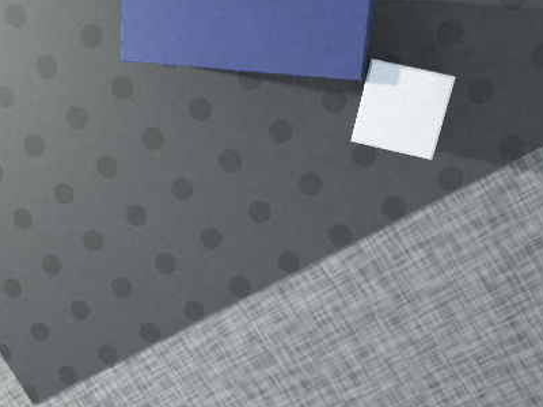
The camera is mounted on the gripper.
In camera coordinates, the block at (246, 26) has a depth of 12.6 in.
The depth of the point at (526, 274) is 14.4 in.
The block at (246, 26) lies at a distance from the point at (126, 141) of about 4.2 in.
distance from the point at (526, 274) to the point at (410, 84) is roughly 4.9 in
